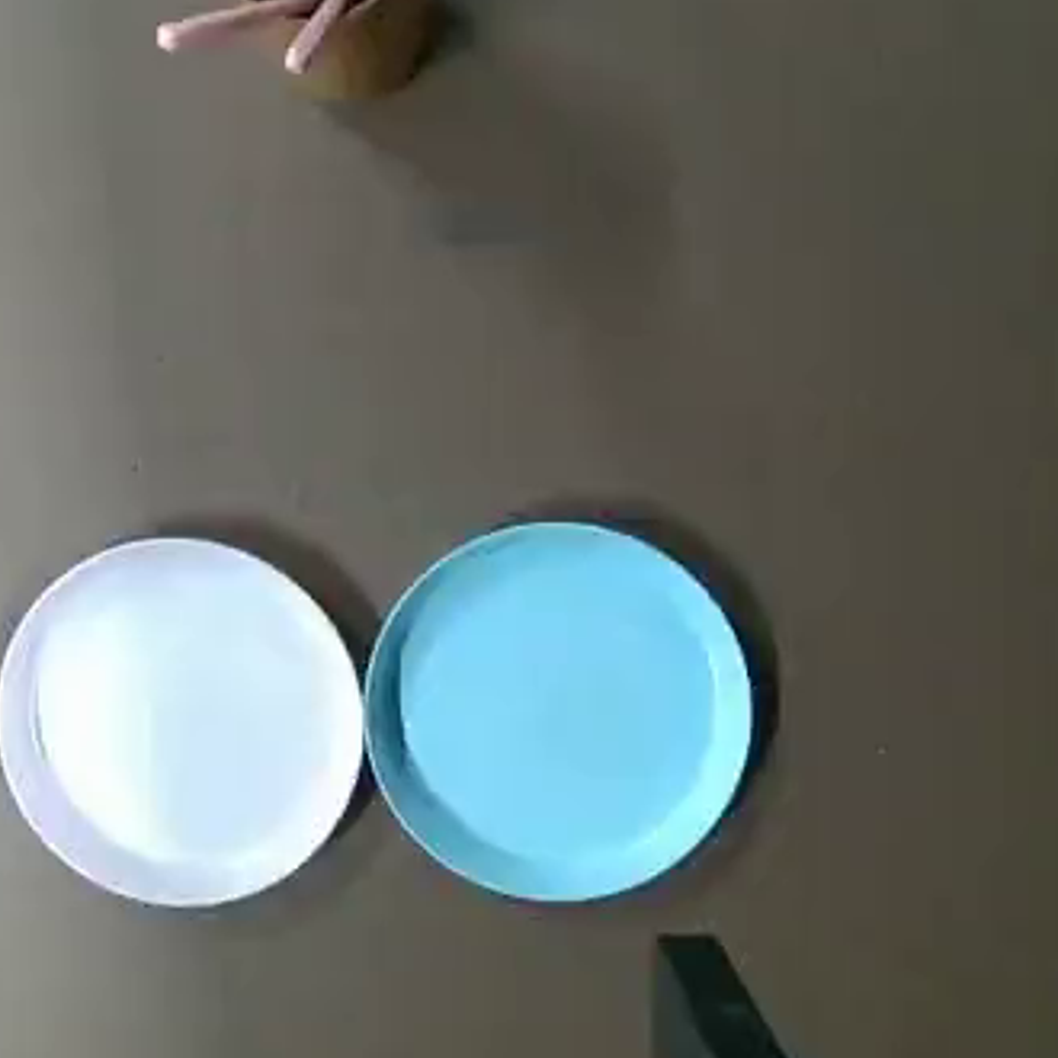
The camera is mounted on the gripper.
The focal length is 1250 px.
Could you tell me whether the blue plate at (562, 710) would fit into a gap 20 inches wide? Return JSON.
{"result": true}
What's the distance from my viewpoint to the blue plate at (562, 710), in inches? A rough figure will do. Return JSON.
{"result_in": 24}
